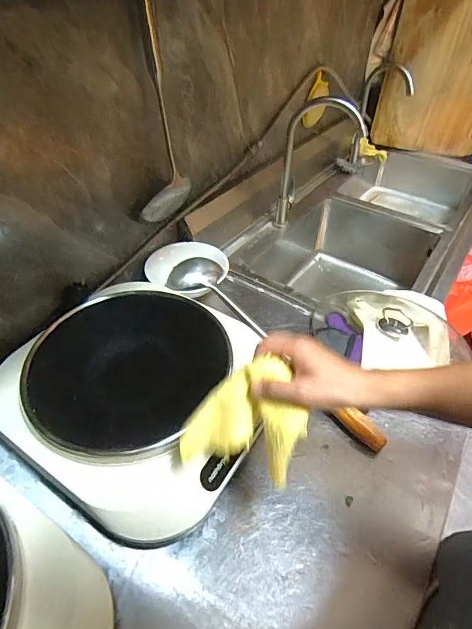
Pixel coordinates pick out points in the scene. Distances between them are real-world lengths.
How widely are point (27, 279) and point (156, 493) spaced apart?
13.09 inches

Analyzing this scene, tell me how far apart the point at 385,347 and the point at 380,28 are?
99.3 centimetres

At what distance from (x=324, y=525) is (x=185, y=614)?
17.1 cm

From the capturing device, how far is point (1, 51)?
39.8 centimetres

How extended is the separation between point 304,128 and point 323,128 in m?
0.129

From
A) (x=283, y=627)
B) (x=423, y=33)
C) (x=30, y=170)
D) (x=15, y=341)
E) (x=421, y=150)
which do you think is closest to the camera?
(x=283, y=627)

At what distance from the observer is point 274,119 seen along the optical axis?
861 millimetres

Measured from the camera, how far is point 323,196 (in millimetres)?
1082

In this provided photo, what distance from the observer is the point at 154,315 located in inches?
24.01

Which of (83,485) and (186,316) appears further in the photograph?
(186,316)

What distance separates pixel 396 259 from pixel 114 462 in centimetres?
97.3

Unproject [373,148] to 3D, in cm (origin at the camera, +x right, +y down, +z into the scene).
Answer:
(43.7, -53.0, 126.2)

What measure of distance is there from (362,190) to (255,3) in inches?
31.33

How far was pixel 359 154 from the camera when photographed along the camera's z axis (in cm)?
122.1

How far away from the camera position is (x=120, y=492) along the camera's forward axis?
435mm

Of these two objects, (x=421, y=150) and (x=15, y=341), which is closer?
(x=15, y=341)

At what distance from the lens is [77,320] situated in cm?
56.5

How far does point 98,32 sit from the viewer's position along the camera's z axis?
47.4 cm

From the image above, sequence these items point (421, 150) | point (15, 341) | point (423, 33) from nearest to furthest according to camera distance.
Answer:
point (15, 341), point (423, 33), point (421, 150)

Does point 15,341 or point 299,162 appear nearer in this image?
point 15,341

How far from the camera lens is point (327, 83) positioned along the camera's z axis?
0.973m

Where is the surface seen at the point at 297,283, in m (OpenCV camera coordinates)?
(0.170, -0.088, 1.109)

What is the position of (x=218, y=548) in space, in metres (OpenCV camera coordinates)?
(-0.019, 0.252, 0.449)
